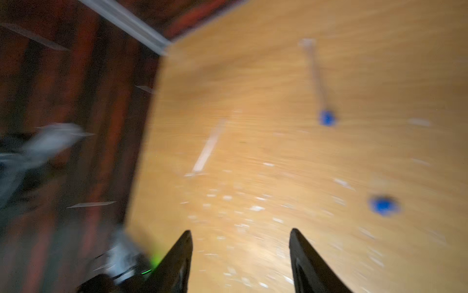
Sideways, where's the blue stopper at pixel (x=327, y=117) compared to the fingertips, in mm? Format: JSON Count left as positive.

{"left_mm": -138}

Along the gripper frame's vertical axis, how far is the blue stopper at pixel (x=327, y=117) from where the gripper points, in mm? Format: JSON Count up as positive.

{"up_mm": 10}

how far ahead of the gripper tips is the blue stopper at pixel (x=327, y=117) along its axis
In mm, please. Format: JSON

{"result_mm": 185}

